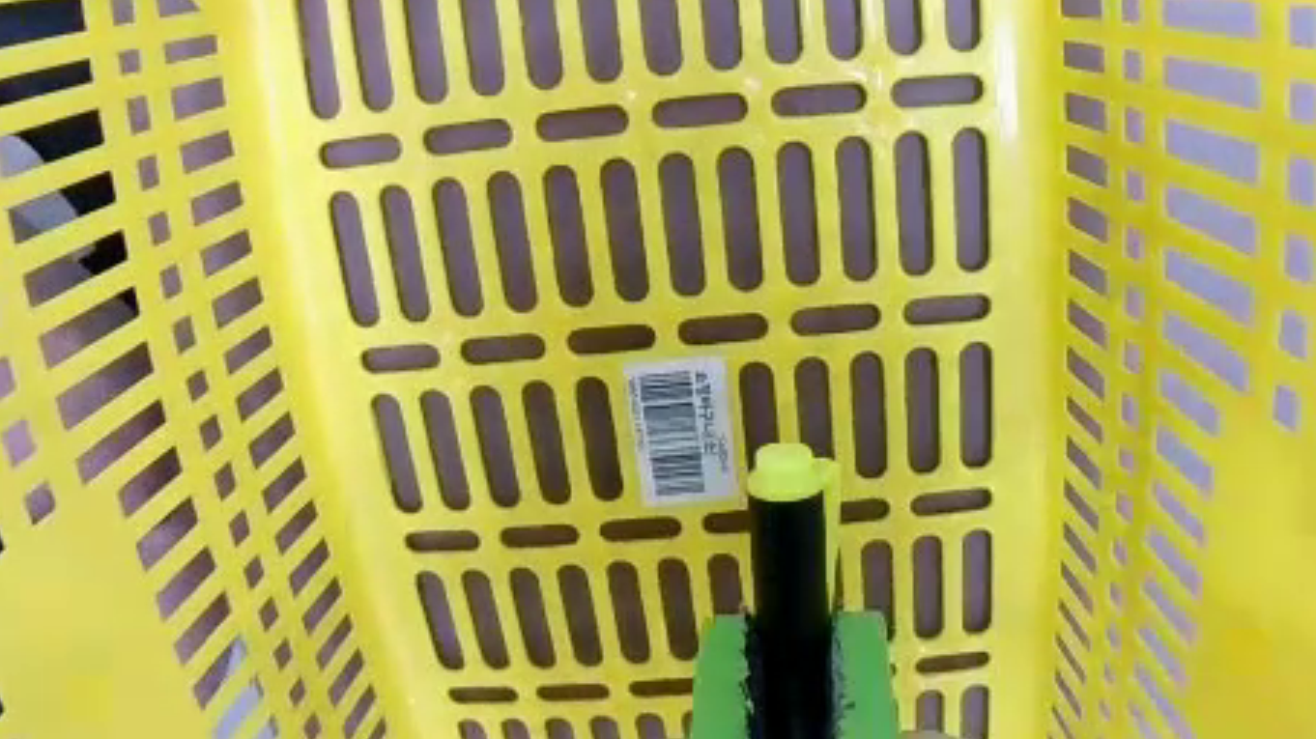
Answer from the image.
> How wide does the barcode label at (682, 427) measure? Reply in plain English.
The real-world width of the barcode label at (682, 427) is close to 2.4 cm.
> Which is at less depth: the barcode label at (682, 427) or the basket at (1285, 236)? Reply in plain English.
In the comparison between the barcode label at (682, 427) and the basket at (1285, 236), the closer to the camera is the basket.
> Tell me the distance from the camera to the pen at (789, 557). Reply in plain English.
The scene depth at the pen at (789, 557) is 14.1 cm.
